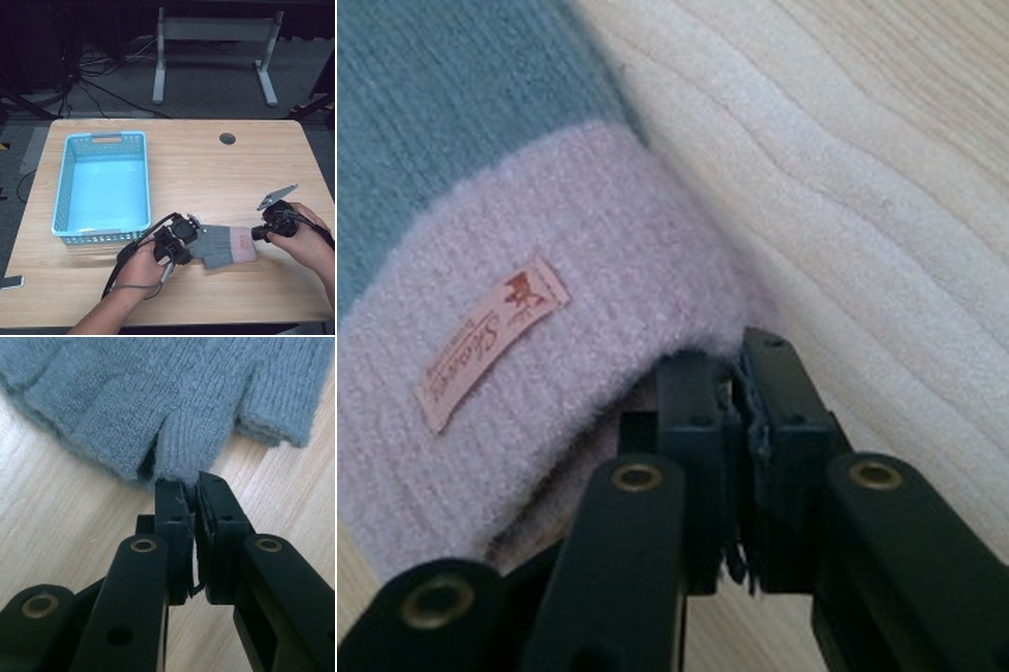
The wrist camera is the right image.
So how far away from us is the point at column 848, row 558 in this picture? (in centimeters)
6.4 cm
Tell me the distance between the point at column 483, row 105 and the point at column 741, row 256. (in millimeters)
63 mm
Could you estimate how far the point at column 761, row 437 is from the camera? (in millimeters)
78 mm
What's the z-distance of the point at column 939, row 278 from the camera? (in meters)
0.133 m
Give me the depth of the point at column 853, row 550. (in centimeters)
6.3 cm
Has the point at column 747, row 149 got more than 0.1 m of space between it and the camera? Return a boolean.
true
